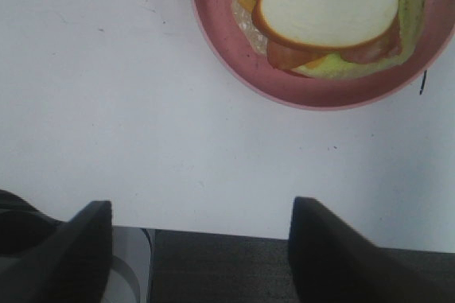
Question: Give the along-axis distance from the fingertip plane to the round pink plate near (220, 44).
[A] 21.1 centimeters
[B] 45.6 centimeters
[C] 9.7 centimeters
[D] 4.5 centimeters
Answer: [A]

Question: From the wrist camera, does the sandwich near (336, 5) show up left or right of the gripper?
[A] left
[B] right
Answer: [B]

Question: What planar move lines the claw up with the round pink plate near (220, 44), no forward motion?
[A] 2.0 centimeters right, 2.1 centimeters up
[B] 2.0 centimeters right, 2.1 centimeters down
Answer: [A]

